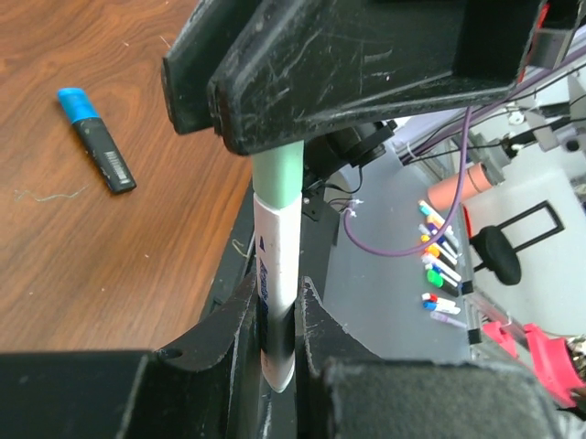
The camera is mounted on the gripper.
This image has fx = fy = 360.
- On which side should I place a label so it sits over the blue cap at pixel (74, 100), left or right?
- Left
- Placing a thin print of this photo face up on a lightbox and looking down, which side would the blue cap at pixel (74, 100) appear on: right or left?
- Left
